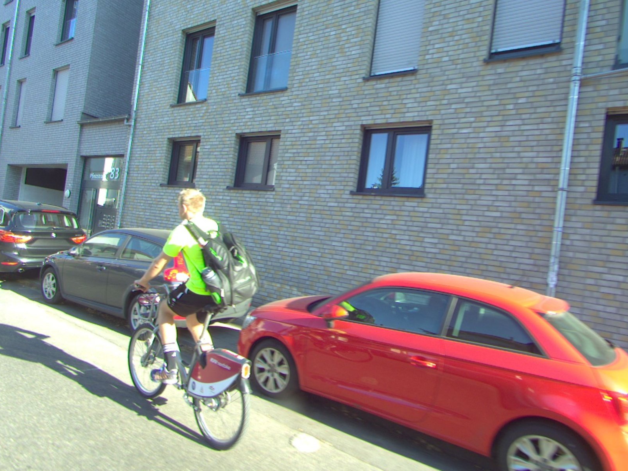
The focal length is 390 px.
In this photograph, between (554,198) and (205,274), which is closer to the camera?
(205,274)

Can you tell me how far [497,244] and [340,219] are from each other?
2781mm

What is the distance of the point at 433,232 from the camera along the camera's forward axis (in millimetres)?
6377

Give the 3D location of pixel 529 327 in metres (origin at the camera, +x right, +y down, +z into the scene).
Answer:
(1.64, 0.68, 2.89)

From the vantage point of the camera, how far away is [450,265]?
6180 mm

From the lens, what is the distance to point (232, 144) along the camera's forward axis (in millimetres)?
9230

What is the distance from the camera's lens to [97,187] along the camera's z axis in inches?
508

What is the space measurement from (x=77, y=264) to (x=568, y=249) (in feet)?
24.2

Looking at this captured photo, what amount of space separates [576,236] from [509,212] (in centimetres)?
91

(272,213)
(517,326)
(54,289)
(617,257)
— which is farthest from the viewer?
(272,213)

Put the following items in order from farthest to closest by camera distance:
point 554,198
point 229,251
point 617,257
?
1. point 554,198
2. point 617,257
3. point 229,251

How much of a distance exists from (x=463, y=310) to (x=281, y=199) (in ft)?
18.4

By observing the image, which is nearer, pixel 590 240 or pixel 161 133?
pixel 590 240

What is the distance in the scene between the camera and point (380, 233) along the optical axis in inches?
270

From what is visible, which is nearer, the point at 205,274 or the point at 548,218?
the point at 205,274

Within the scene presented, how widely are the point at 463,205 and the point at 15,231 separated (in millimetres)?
8339

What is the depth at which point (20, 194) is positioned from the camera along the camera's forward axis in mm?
17253

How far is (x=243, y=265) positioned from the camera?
104 inches

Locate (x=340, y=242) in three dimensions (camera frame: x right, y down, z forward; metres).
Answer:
(0.51, 0.14, 7.36)

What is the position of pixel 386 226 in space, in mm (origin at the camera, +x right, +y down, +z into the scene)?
(1280, -156, 6846)

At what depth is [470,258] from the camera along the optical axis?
6.01 metres

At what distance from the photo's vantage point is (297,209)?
796 centimetres

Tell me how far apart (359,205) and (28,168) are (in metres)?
16.5
